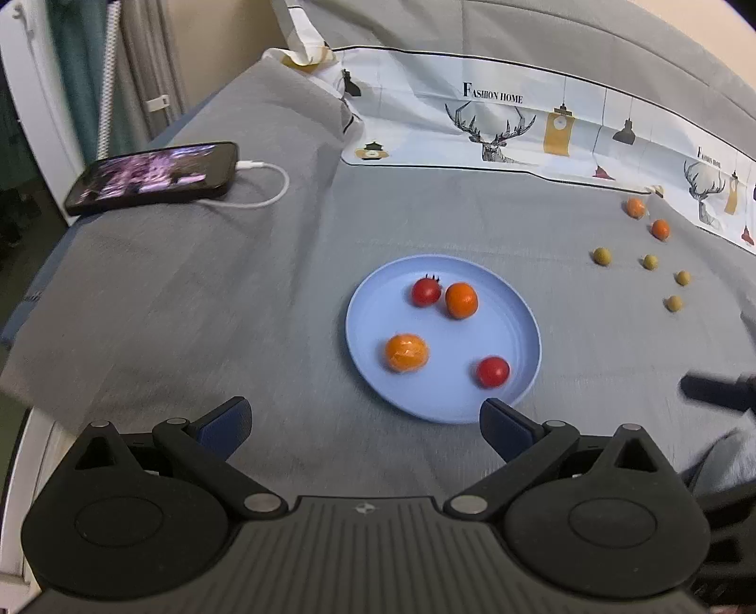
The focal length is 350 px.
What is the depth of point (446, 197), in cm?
51.7
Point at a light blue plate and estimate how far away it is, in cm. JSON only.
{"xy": [444, 391], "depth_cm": 32.1}
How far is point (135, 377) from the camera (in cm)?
17.1
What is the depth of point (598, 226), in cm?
49.6
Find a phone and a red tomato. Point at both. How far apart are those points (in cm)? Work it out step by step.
Phone: pixel (184, 173), depth ≈ 24.4 cm
Red tomato: pixel (492, 370), depth ≈ 31.6 cm
Offset in the image plane ≈ 31.6 cm
Depth offset = 31.6 − 24.4 = 7.2 cm
Distance = √(offset in the image plane² + depth offset²) = √(31.6² + 7.2²) = 32.4 cm
